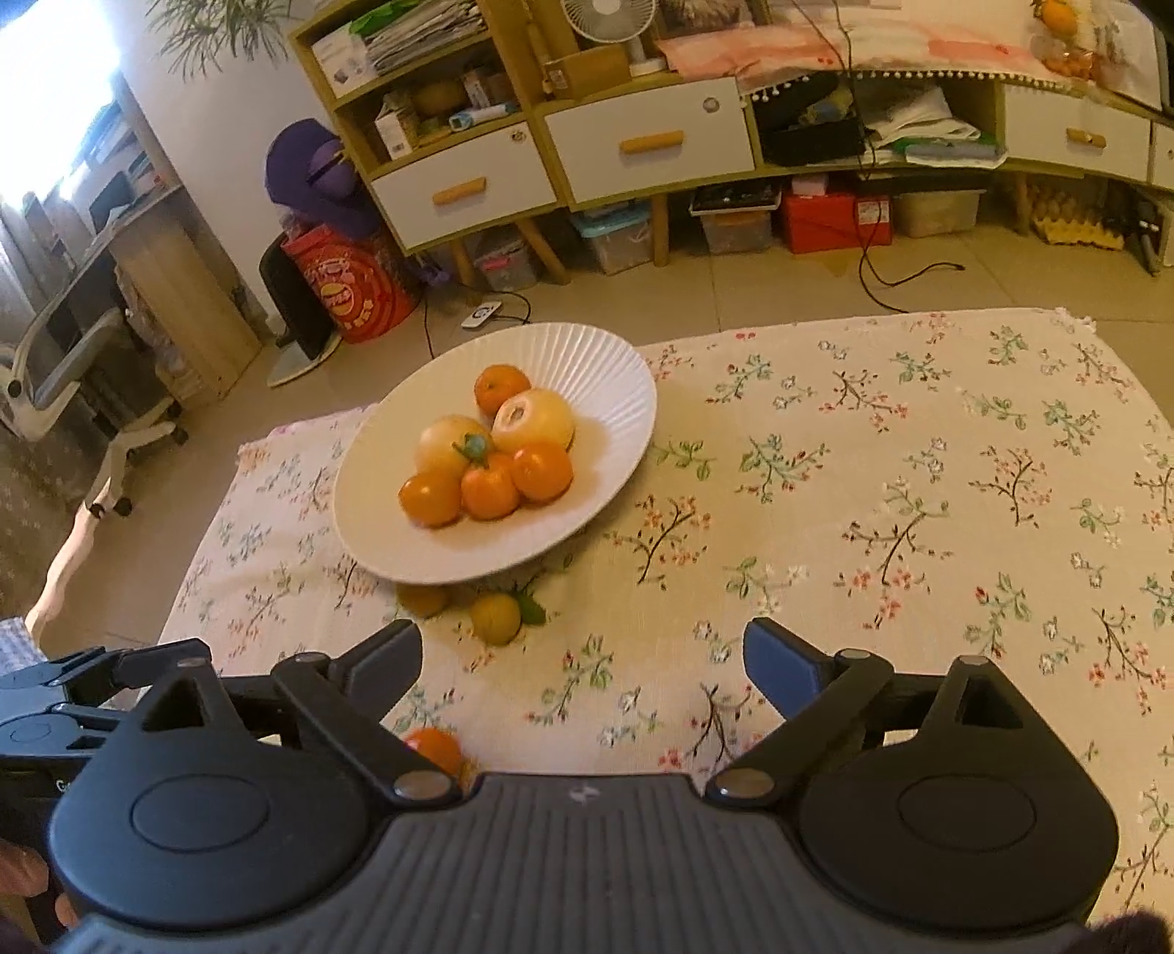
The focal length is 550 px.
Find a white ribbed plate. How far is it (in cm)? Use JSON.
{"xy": [601, 376], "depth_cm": 33.6}
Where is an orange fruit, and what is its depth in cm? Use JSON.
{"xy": [499, 382], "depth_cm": 34.2}
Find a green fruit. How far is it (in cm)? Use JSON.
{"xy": [495, 614], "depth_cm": 26.5}
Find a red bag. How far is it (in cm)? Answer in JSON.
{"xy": [365, 286], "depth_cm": 121.5}
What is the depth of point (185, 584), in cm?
38.9
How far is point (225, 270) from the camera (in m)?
1.478
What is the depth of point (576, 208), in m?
0.980
